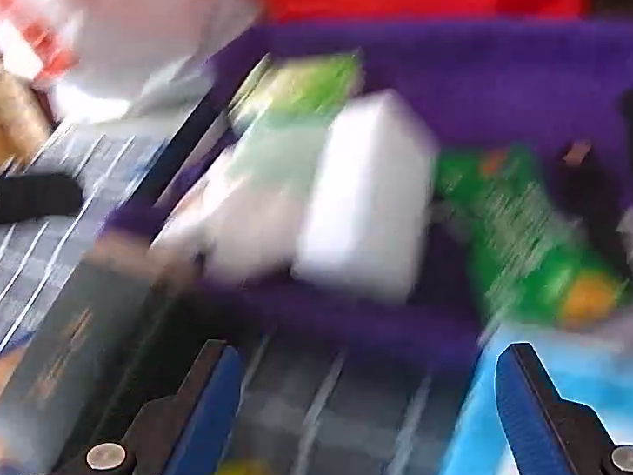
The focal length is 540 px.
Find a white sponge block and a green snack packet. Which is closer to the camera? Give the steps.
White sponge block: pixel (369, 206), depth ≈ 21.9 cm
Green snack packet: pixel (296, 88), depth ≈ 33.2 cm
Comparison: 21.9 < 33.2
Answer: white sponge block
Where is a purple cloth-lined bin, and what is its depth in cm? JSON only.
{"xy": [543, 84], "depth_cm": 30.3}
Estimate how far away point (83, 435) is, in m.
0.19
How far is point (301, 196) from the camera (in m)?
0.28
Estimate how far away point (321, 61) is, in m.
0.35
